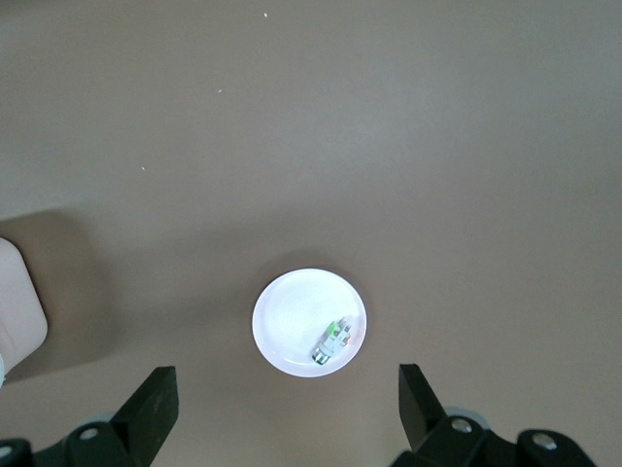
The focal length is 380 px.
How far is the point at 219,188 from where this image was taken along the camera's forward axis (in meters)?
0.587

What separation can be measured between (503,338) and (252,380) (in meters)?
0.437

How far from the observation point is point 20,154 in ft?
1.870

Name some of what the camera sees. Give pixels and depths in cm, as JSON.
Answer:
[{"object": "pink plate", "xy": [287, 322], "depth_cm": 61.9}]

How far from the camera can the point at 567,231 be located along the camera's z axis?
0.614 m

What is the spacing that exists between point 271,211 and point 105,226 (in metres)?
0.264

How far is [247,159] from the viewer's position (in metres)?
0.581

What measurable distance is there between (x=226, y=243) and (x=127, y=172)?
18.7cm

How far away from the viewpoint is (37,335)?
0.579 meters

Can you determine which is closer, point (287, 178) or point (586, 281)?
point (287, 178)

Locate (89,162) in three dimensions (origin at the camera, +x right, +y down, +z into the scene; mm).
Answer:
(-344, -111, 575)

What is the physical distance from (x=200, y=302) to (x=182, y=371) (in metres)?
0.127

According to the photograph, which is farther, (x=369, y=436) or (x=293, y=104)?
(x=369, y=436)

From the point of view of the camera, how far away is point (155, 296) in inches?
24.06

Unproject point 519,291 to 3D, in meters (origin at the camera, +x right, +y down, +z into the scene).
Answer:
(0.347, 0.095, 0.628)

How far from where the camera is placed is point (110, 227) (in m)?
0.591

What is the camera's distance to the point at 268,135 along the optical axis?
0.577 meters
